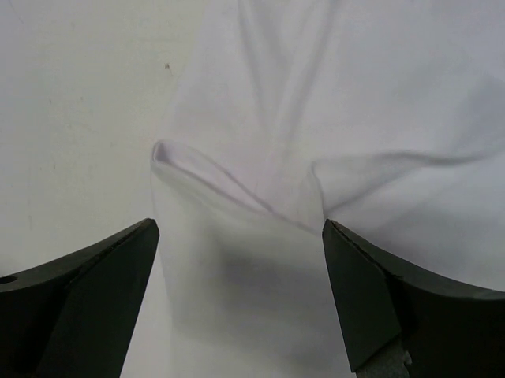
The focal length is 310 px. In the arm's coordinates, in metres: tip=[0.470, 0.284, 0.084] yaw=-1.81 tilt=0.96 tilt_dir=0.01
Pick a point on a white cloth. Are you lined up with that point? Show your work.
White cloth: at (349, 112)
Spot straight below the gripper: (274, 221)
Offset right in the picture ≈ 0.049 m
Offset up in the picture ≈ 0.069 m
Picture right, in the arm's axes = (cos(yaw), sin(yaw)) = (cos(-1.81), sin(-1.81)) = (-0.237, -0.972)
Picture up, in the arm's axes = (-sin(yaw), cos(yaw)) = (0.972, -0.237)
Move = offset right × picture right + offset up × picture up = 0.049 × (-0.237, -0.972) + 0.069 × (0.972, -0.237) = (0.055, -0.064) m
Target = tip + move = (0.470, 0.284) + (0.055, -0.064) = (0.525, 0.220) m
Length of the move = √(0.055² + (-0.064)²) = 0.084 m
Lined up (within 0.02 m)? 0.084 ≥ 0.02, so no
